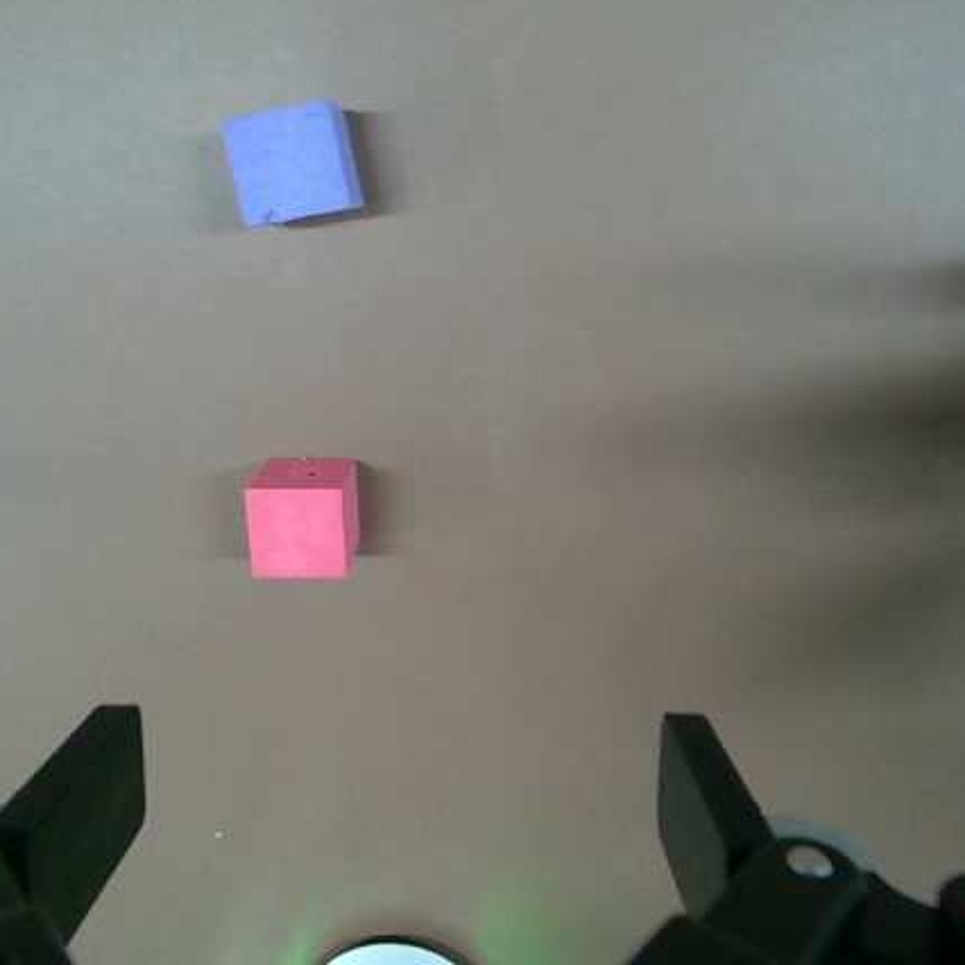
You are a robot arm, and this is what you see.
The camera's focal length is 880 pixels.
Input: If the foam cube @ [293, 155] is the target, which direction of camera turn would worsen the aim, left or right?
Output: Right
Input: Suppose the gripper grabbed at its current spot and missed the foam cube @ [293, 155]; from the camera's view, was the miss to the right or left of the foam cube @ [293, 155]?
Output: Right
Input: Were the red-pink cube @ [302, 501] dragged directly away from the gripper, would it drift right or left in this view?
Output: Left
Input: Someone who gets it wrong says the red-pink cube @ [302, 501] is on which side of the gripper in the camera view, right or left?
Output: Right
